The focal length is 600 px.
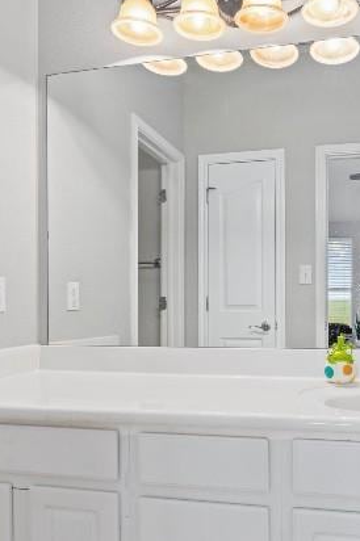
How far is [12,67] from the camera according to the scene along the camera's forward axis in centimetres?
214

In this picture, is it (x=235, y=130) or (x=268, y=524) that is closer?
(x=268, y=524)

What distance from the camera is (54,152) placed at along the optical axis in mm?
2266

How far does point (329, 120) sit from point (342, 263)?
1.52 feet

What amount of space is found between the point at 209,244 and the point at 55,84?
85cm

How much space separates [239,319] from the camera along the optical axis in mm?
1977

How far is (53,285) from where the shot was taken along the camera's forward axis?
2234 millimetres

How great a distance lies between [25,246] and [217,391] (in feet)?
2.99

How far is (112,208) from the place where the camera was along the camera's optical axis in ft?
7.13

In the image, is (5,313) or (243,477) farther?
(5,313)

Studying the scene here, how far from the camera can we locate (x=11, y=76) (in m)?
2.13

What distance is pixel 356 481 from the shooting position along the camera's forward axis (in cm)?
131

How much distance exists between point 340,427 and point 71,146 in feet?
4.75

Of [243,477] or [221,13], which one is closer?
[243,477]

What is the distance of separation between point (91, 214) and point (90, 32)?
0.66 meters

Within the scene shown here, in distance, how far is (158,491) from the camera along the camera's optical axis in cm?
146

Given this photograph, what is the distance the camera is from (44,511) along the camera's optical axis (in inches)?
61.3

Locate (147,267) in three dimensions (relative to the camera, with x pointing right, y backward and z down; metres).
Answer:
(-0.11, -2.10, -0.01)

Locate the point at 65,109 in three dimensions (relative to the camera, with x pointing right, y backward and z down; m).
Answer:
(-0.42, -2.26, -0.59)

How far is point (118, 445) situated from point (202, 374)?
1.85ft

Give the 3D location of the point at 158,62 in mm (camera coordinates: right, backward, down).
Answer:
(-72, -2106, -716)
